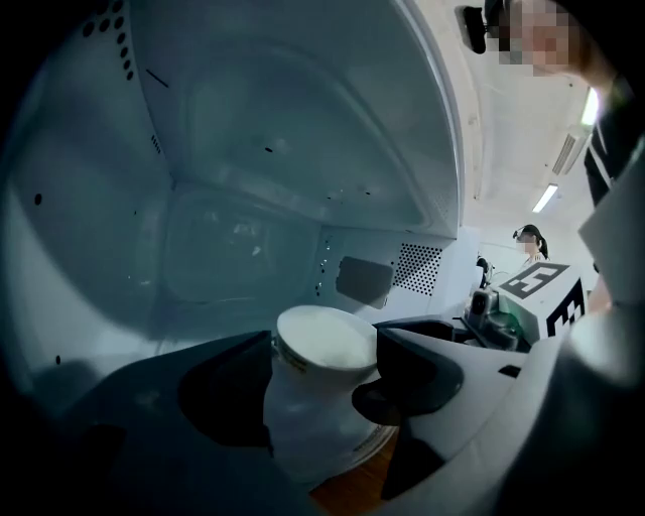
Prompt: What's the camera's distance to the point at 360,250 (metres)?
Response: 0.266m

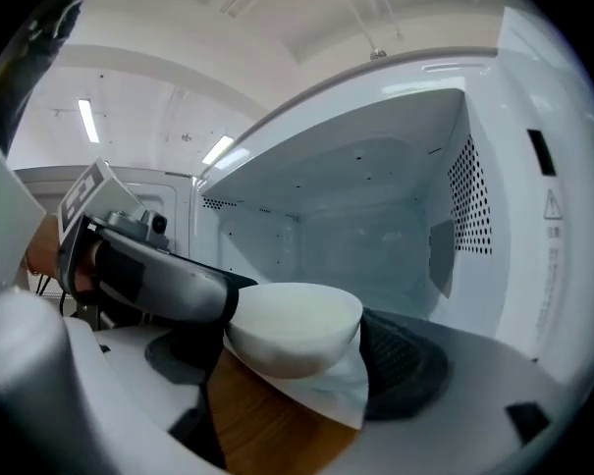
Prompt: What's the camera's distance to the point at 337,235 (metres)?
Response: 0.341m

